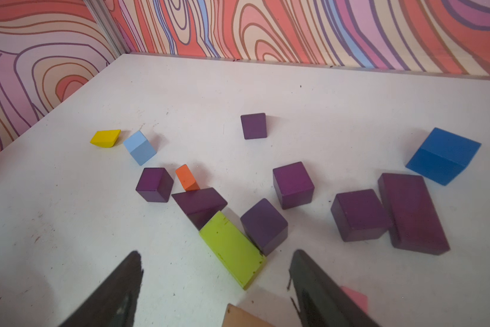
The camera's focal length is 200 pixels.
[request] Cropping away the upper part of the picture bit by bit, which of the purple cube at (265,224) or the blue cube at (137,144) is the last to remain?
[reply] the purple cube
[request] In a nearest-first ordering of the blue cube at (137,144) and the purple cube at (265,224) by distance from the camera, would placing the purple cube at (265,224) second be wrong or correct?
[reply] wrong
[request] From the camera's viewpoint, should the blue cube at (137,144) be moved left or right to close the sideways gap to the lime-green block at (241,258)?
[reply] right
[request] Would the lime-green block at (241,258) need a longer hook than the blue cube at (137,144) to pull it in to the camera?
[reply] no
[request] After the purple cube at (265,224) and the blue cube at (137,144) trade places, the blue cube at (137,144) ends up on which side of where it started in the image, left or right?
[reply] right
